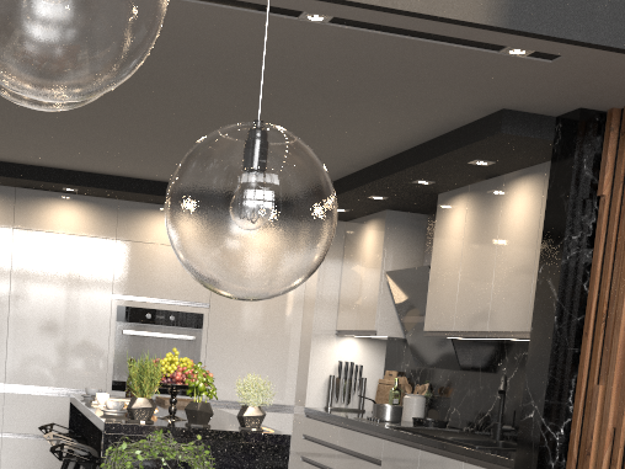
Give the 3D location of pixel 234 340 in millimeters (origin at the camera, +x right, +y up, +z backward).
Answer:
(-595, -793, -8285)

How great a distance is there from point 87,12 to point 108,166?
6329 mm

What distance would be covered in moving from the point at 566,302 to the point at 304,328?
3.87 meters

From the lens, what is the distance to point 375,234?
7621 mm

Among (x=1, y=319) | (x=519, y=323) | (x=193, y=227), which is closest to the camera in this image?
(x=193, y=227)

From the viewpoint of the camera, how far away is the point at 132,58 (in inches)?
46.2

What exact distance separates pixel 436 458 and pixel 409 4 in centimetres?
273

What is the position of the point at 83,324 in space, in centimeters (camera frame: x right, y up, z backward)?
(-169, -64, -797)

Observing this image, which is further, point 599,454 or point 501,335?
point 501,335

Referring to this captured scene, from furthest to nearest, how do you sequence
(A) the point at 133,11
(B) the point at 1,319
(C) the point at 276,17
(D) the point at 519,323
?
(B) the point at 1,319 > (D) the point at 519,323 > (C) the point at 276,17 > (A) the point at 133,11

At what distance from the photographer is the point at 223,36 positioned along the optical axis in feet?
13.6

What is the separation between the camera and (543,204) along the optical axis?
538 cm

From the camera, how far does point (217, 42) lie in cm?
424

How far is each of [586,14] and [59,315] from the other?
5047mm

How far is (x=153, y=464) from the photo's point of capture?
492 centimetres

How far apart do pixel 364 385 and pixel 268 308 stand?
0.95 m

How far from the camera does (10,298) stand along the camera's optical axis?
7.84 m

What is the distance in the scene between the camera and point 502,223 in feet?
18.9

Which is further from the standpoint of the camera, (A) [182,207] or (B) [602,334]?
(B) [602,334]

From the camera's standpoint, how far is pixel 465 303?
605 centimetres

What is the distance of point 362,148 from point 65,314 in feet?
9.86

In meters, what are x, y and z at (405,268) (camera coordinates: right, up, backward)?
(0.59, -0.22, -7.03)

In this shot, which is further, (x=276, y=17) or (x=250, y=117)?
(x=250, y=117)
